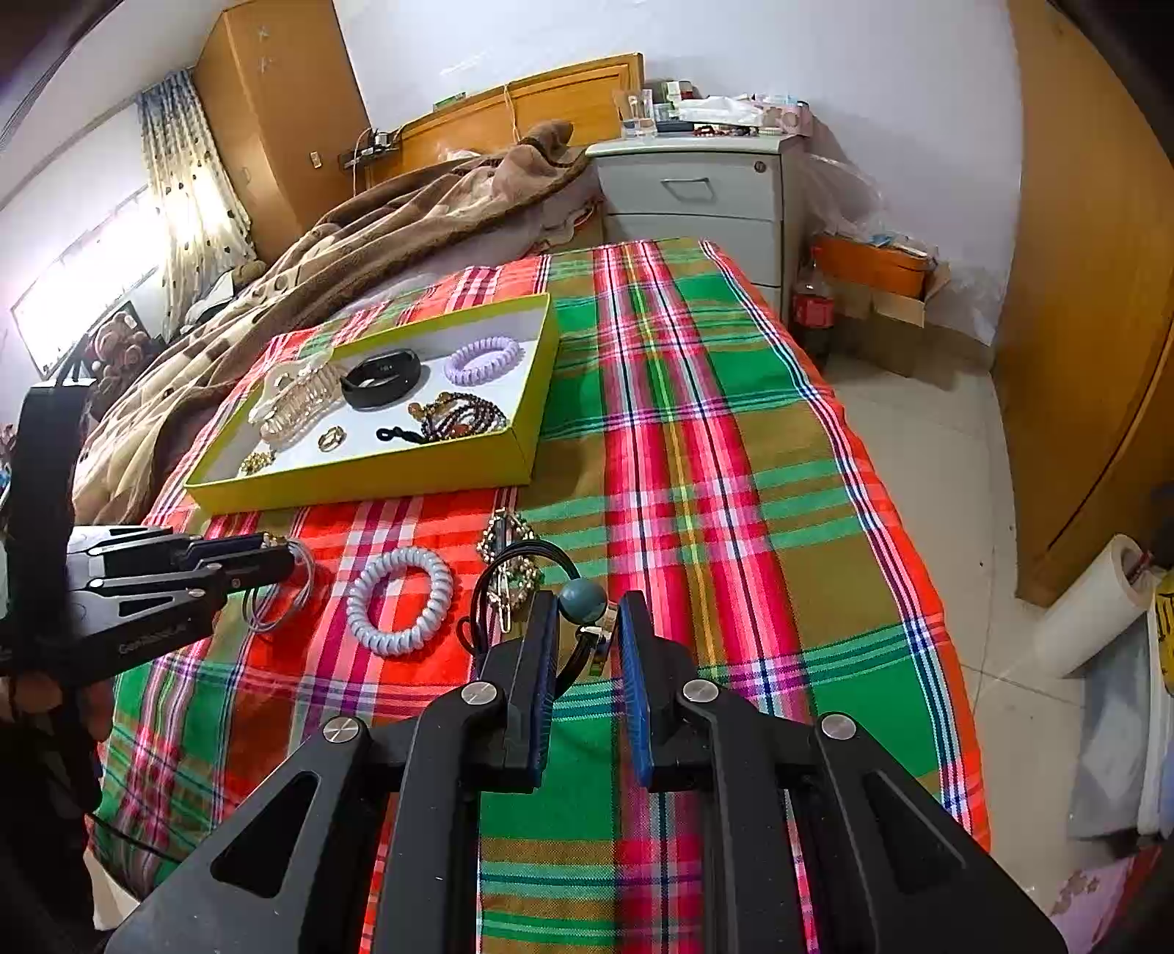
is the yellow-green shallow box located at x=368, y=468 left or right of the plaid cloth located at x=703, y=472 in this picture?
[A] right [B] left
[B]
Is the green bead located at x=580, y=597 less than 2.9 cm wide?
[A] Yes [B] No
[A]
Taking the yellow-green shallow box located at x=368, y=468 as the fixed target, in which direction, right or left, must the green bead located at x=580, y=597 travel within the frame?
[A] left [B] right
[A]
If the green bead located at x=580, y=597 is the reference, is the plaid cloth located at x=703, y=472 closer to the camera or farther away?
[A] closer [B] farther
[B]
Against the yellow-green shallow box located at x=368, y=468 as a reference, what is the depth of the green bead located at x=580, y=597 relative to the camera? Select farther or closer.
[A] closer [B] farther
[A]
